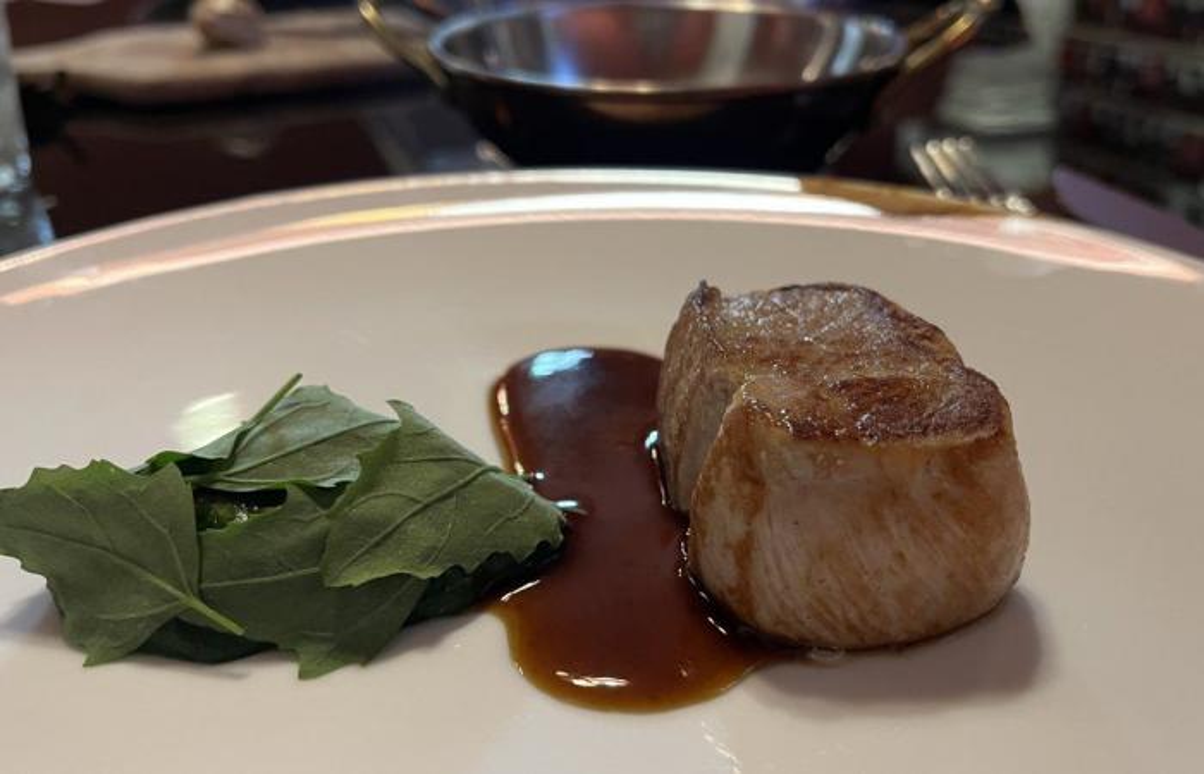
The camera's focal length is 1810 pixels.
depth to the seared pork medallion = 11.7 inches
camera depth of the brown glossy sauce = 13.1 inches
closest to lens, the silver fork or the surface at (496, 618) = the surface at (496, 618)
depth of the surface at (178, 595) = 11.7 inches
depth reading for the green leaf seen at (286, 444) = 12.8 inches
